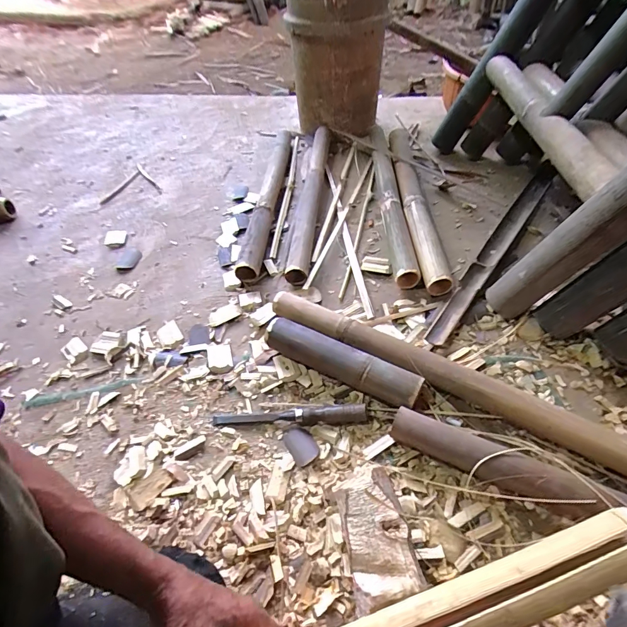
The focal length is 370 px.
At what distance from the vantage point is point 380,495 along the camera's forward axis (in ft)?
1.458

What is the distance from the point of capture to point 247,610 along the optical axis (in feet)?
1.193

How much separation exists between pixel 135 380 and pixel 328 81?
90.6 cm

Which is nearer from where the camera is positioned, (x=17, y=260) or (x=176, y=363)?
(x=176, y=363)

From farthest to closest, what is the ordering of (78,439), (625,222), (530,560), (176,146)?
(176,146) > (78,439) > (625,222) > (530,560)

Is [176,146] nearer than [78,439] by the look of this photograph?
No

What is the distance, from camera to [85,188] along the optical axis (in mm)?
1057

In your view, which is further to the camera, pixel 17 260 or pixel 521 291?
pixel 17 260

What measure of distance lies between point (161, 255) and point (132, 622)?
675 millimetres

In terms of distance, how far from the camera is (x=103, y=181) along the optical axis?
109.2 cm

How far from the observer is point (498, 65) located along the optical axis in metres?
0.831

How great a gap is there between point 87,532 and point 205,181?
92.7 cm

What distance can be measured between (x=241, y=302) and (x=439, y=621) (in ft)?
1.876

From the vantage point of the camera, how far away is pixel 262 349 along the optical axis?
66.1cm

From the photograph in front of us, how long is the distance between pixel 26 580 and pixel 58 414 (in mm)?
430

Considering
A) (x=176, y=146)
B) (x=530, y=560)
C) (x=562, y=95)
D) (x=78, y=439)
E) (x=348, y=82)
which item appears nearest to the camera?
(x=530, y=560)

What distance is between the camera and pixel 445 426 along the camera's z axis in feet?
1.640

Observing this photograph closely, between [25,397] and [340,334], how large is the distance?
553mm

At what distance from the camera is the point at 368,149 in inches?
44.03

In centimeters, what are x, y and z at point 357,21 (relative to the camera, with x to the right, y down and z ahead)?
(10.7, -71.4, 89.7)

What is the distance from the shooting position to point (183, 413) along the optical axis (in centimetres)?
59.6

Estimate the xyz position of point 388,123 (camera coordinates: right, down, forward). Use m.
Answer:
(0.244, -0.622, 1.199)

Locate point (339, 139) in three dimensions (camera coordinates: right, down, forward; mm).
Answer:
(78, -528, 1115)
